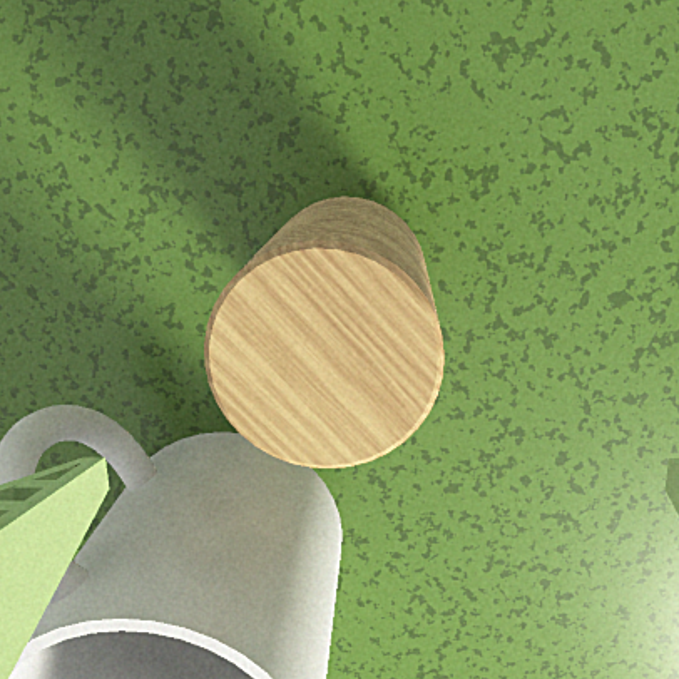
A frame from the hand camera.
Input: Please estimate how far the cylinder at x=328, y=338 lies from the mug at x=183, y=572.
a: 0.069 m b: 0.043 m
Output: a: 0.069 m
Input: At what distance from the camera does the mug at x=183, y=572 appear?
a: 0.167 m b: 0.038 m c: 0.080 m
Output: a: 0.167 m
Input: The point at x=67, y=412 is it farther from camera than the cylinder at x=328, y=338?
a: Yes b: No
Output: a: Yes
